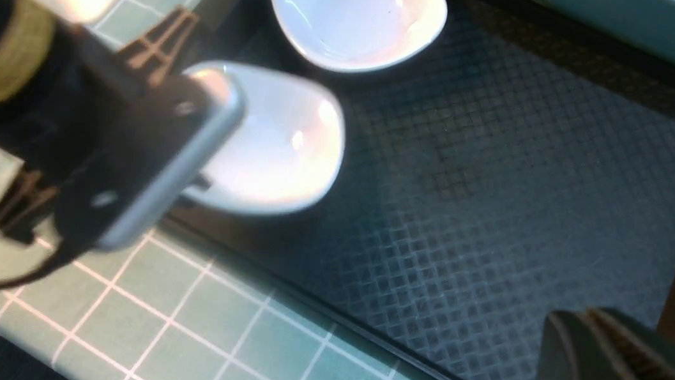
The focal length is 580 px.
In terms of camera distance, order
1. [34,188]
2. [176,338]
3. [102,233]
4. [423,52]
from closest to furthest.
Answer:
1. [102,233]
2. [34,188]
3. [176,338]
4. [423,52]

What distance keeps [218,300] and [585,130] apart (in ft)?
0.980

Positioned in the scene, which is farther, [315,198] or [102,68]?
[315,198]

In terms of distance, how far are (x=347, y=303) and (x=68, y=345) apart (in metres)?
0.179

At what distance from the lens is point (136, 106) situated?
242 mm

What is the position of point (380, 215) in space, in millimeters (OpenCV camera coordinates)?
(30, 18, 410)

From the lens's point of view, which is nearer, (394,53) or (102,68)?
(102,68)

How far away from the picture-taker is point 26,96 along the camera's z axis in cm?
24.5

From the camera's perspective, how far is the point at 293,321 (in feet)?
1.256

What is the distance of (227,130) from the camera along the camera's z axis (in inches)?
9.35

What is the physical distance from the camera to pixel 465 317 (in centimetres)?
38.1

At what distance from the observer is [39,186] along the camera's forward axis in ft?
0.935

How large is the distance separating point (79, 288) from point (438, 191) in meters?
0.253

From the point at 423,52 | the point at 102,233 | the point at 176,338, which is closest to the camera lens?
the point at 102,233

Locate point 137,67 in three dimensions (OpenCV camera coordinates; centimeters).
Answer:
(-8.6, -5.3, 25.9)

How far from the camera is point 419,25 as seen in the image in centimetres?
44.2

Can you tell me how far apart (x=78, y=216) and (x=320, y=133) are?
21.3 cm

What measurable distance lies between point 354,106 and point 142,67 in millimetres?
211

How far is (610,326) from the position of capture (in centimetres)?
9.8

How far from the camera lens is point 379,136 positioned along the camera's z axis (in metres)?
0.435

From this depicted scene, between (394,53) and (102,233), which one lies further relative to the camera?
(394,53)

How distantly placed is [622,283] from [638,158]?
10.1cm

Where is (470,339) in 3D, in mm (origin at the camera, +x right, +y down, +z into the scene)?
(88, 98, 375)
